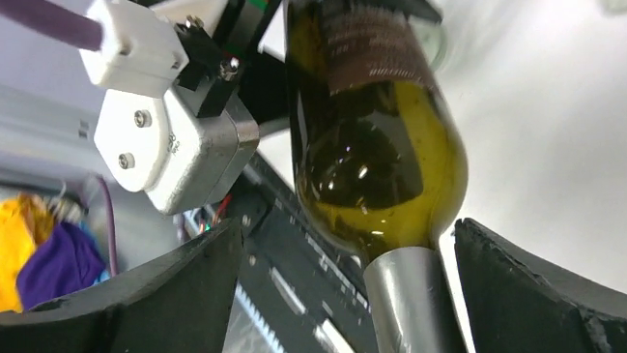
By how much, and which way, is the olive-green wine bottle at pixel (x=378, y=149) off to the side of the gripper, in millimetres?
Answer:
Right: 11 millimetres.
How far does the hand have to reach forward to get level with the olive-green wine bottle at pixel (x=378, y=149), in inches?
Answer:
0.7 inches.
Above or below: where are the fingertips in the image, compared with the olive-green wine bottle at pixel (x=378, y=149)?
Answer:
Below.
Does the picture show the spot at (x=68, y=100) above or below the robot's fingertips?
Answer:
Above.
